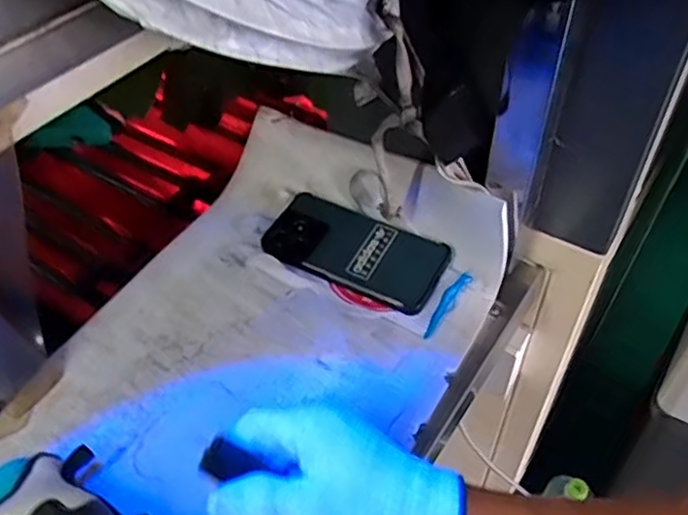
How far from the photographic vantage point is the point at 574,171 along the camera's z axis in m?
0.549

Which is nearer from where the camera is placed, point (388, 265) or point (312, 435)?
point (312, 435)

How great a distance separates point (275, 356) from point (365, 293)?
9.6cm

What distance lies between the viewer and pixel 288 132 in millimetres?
680

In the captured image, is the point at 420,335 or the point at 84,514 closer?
the point at 84,514

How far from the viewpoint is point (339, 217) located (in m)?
0.637

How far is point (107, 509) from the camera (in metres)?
0.420

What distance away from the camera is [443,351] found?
552mm

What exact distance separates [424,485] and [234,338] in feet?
0.752

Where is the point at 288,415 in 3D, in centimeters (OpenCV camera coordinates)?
(-3.6, 10.2, 41.9)

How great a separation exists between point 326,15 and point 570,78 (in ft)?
0.660

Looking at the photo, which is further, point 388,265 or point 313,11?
point 388,265

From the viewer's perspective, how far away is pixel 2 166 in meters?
0.451

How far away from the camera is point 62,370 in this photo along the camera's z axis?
54.4 centimetres

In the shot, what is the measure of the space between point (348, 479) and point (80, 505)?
0.170 meters

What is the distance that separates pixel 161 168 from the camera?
2.576 feet

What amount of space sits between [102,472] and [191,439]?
0.066 meters

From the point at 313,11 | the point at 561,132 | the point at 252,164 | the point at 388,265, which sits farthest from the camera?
the point at 252,164

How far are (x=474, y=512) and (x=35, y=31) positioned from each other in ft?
1.366

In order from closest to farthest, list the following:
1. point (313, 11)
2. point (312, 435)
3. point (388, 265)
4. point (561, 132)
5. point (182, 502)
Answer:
point (313, 11) → point (312, 435) → point (182, 502) → point (561, 132) → point (388, 265)

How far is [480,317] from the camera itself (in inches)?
22.65

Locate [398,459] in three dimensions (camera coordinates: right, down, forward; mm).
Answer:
(35, 128, 413)

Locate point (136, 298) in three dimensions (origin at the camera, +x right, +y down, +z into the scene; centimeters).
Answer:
(-18.7, 3.7, 59.6)
